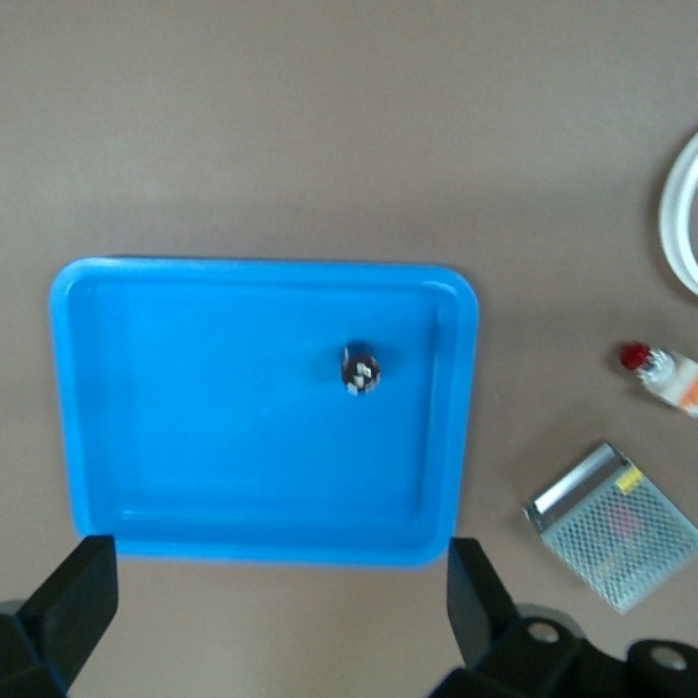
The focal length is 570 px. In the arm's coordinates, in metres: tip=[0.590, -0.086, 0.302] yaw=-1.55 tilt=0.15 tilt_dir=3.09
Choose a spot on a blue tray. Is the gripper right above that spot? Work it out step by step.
Blue tray: pixel (220, 442)
Going straight down, the gripper lands at: (308, 342)
Error right in the image ≈ -0.079 m
Error up in the image ≈ -0.088 m
Image right, in the arm's axes = (cos(yaw), sin(yaw)) = (cos(-1.55), sin(-1.55)) = (0.021, -1.000)
Image up, in the arm's axes = (-sin(yaw), cos(yaw)) = (1.000, 0.021)
Move = error right * image right + error up * image up = -0.079 * (0.021, -1.000) + (-0.088) * (1.000, 0.021) = (-0.090, 0.077) m
Goal = tip + move = (0.590, -0.086) + (-0.090, 0.077) = (0.500, -0.009) m
Distance to move = sqrt((-0.090)^2 + 0.077^2) = 0.118 m
Lined up (within 0.02 m)? 0.118 >= 0.02, so no
